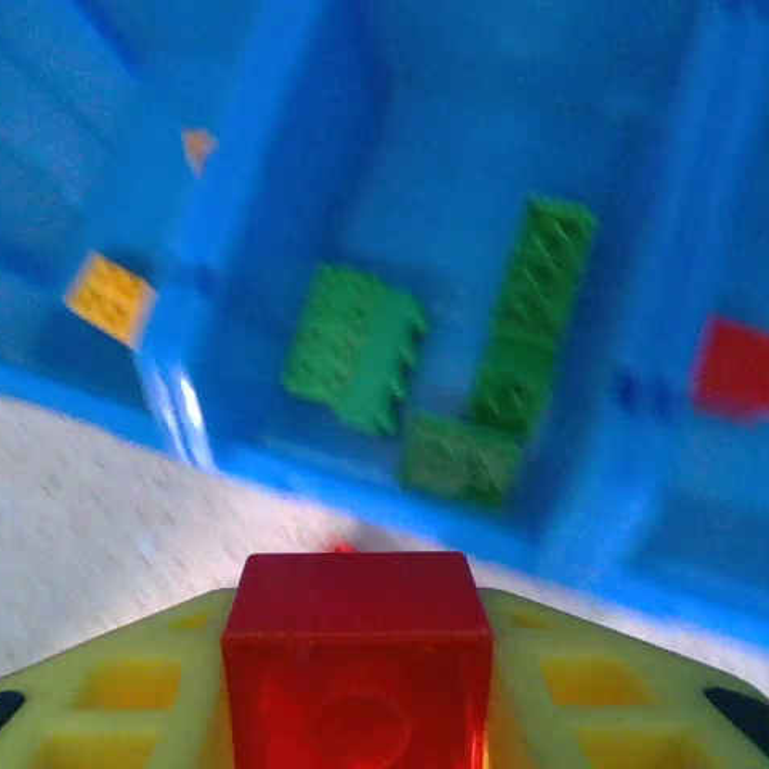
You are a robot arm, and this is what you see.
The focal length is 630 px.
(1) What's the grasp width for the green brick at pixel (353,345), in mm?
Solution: About 59 mm.
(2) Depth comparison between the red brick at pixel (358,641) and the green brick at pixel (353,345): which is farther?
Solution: The green brick.
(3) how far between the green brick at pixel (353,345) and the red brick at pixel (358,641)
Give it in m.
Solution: About 0.225 m.
